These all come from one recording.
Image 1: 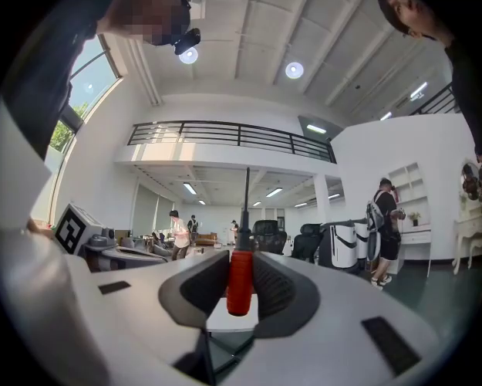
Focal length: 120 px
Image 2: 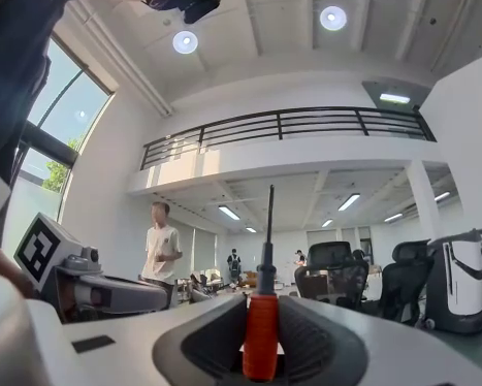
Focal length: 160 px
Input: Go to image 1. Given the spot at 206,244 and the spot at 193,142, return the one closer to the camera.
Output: the spot at 193,142
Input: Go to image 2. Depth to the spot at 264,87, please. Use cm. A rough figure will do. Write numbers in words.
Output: three hundred fifty centimetres
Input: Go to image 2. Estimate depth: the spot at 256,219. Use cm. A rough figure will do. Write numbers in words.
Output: five hundred fifty-four centimetres
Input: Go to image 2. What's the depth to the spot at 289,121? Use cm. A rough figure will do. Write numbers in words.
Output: two hundred seventy-six centimetres
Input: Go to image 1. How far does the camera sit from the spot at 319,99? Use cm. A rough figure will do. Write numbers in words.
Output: three hundred sixty-seven centimetres
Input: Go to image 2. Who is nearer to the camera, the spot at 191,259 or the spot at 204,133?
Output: the spot at 204,133
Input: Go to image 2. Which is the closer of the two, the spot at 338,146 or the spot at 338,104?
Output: the spot at 338,146
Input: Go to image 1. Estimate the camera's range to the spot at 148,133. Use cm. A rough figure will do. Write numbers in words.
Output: two hundred forty-six centimetres
